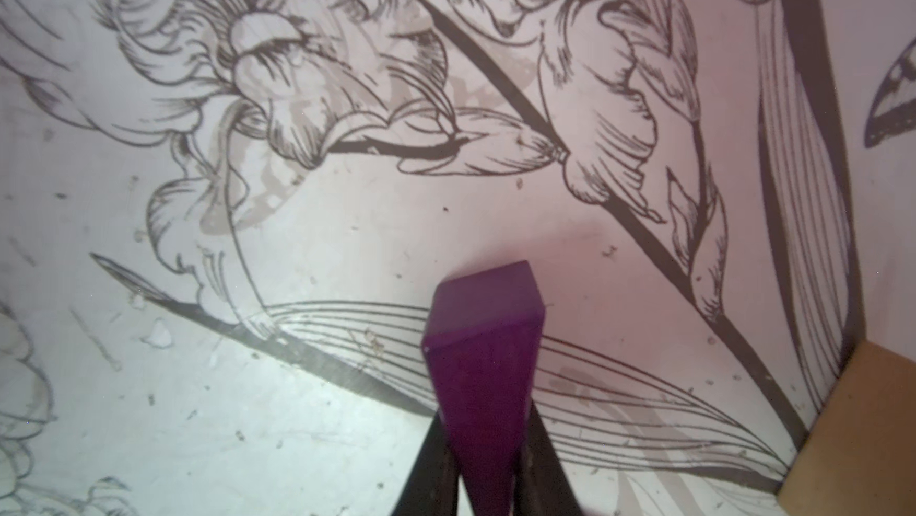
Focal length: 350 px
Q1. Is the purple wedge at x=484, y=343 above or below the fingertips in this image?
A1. above

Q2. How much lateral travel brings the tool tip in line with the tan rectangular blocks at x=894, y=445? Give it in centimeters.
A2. right: 11.5

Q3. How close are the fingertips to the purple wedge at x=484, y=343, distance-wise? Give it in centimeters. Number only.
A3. 3.8

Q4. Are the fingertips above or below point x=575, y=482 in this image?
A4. above

